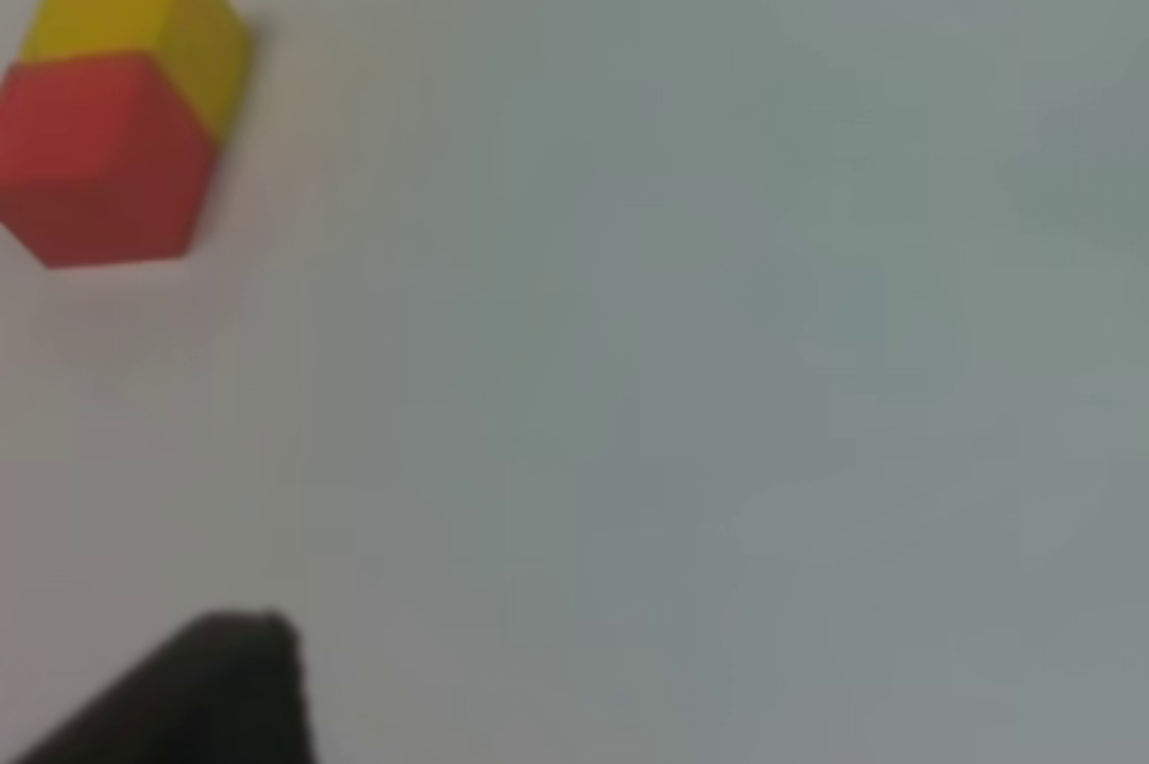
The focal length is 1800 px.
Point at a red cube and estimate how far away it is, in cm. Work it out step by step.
Pixel: (96, 161)
Endpoints: (81, 57), (100, 260)
Apparent size = sqrt((100 - 81)**2 + (260 - 57)**2) = 204 px
Physical size ~ 5.3 cm
Depth = focal length * physical size / apparent size = 1800 * 5.3 / 204 = 46.8 cm
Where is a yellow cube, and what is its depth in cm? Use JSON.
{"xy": [155, 1], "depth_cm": 47.8}
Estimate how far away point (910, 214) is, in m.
0.45
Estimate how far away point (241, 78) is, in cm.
51.4
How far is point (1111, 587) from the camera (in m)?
0.38
